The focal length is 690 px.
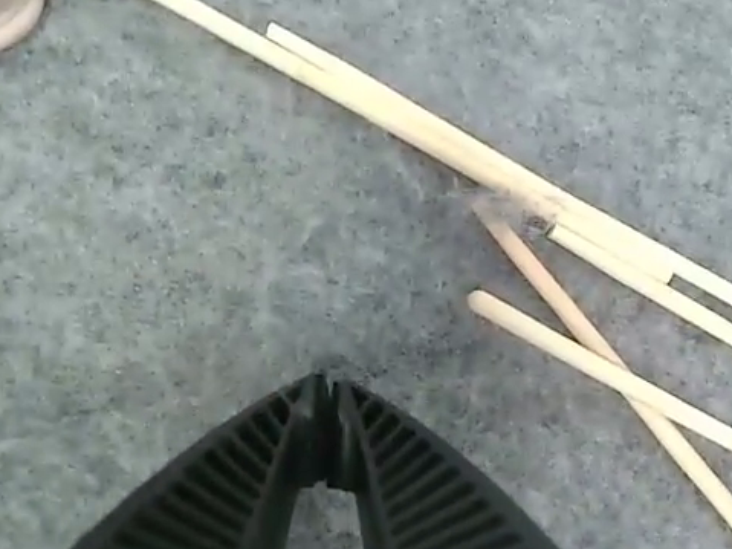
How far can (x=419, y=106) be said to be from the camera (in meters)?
0.201

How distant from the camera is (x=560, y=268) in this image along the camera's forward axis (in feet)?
0.641

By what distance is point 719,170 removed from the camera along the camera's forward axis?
0.223 meters

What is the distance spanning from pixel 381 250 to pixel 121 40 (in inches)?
3.45

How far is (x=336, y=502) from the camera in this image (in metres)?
0.159

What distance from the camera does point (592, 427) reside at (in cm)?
18.3

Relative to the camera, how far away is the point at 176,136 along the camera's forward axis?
18.0cm

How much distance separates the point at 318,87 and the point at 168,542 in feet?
0.443

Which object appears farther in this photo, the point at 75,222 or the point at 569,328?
the point at 569,328

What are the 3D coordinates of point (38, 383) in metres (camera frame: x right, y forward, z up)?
(-0.072, 0.153, -0.024)

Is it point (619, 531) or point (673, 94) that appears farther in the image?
point (673, 94)

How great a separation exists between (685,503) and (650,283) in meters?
0.061

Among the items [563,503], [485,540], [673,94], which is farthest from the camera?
[673,94]

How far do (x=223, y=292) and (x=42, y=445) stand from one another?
5.1cm

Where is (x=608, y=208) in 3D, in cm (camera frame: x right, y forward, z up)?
(7.3, 20.7, 2.0)

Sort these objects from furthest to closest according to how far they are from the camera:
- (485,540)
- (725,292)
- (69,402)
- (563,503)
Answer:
1. (725,292)
2. (563,503)
3. (69,402)
4. (485,540)

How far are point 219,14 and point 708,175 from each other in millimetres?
158

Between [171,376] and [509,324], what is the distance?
0.284ft

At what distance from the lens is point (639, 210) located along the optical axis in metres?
0.210

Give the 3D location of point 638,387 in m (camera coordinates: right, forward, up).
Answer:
(0.074, 0.185, -0.031)

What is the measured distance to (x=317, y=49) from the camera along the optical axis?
194 mm

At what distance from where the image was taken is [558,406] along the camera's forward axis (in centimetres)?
18.2

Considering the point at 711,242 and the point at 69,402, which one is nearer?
the point at 69,402
